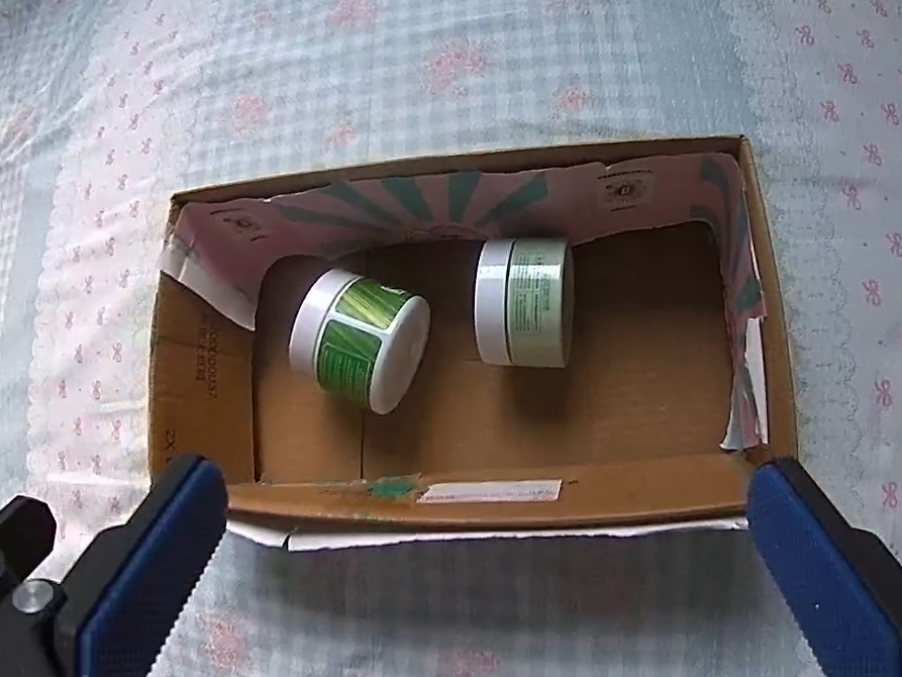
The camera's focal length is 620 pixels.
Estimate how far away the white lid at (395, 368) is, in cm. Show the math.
True span ≈ 6.6 cm
Edges: (380, 413), (420, 297)
Span in pixels = √((420 − 380)² + (413 − 297)²) = 123 px
Depth = focal length × true span ÷ span in pixels = 620 × 6.6 ÷ 123 = 33.3 cm
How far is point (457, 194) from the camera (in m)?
0.32
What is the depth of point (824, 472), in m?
0.30
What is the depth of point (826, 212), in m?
0.34
